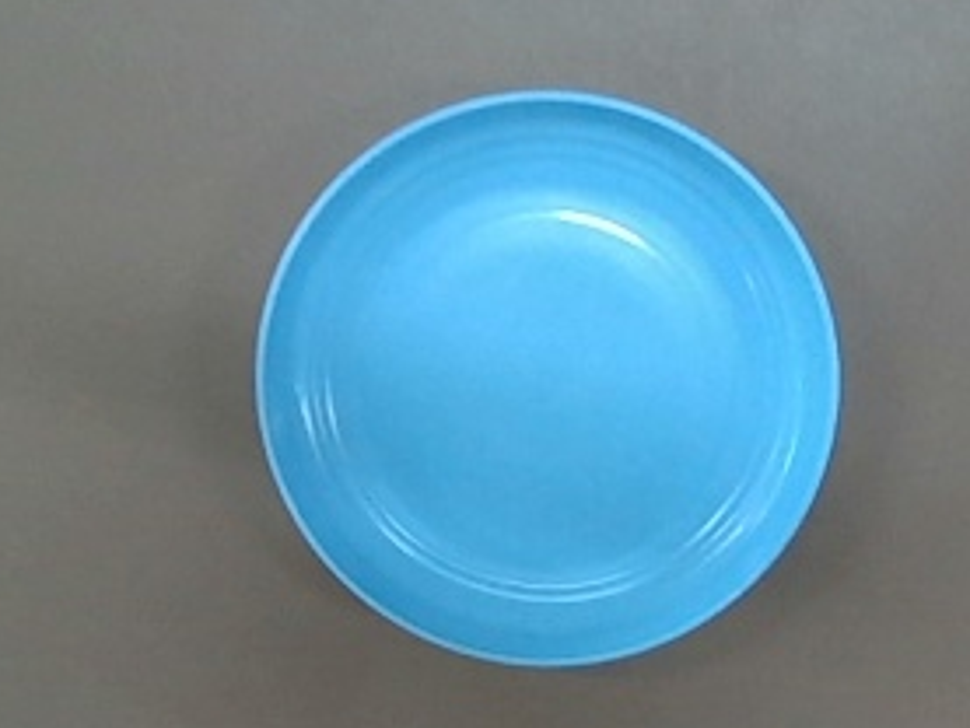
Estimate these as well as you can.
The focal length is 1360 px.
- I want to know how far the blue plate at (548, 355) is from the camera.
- 0.474 metres
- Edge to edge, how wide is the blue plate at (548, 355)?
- 0.197 metres
